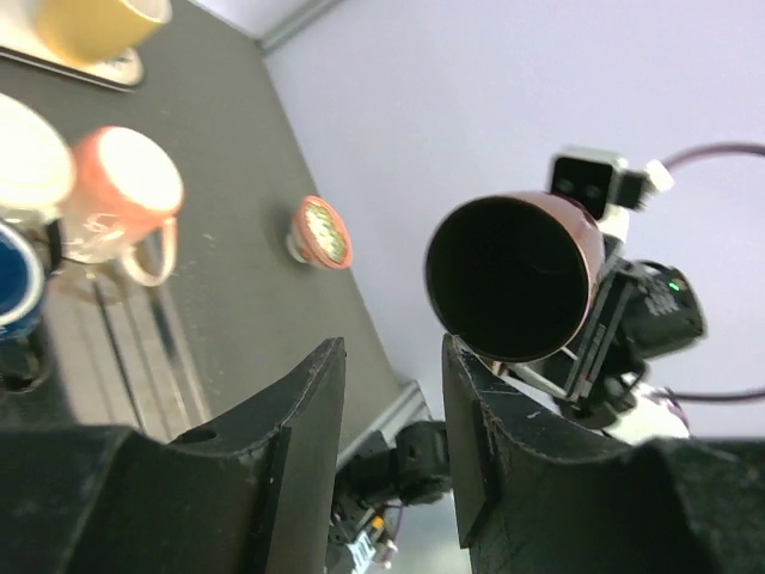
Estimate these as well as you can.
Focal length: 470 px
Which way should the end effector shift to line up with the blue mug at pixel [22, 269], left or right? Use a full sentence.
Answer:
To center on the blue mug at pixel [22, 269], the arm must translate left.
How far does the camera sit from the blue mug at pixel [22, 269] (cm)? Round it. Use a full sentence.
Answer:
Measured from the camera, the blue mug at pixel [22, 269] is 27 cm away.
Relative to my gripper, is the brown mug at pixel [514, 260] on the left or the right? Use a full sentence.
Answer:
To grasp the brown mug at pixel [514, 260], the jaws have to slide right.
Estimate how much forward motion is left before the fingertips draw even with the brown mug at pixel [514, 260]. Report lengths in cm. Round it. Use a full sentence.
Answer:
The fingertips would draw even with the brown mug at pixel [514, 260] after a forward move of 8 cm.
